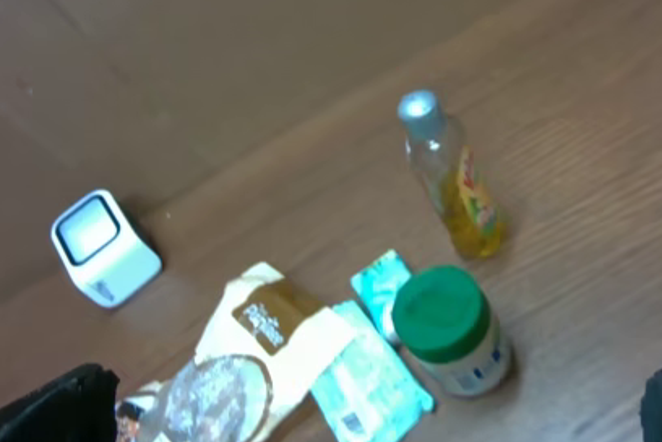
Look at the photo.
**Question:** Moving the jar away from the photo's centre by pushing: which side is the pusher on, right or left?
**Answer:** left

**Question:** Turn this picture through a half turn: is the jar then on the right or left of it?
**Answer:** left

